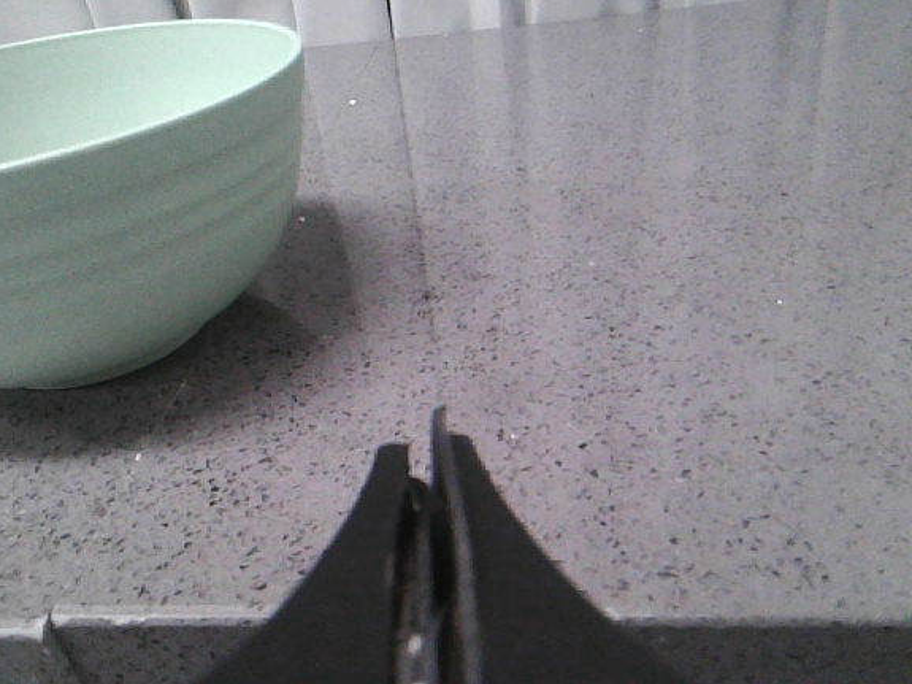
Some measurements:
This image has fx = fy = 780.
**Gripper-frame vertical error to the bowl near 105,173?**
Up: 2.7 cm

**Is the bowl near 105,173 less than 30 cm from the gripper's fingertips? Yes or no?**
Yes

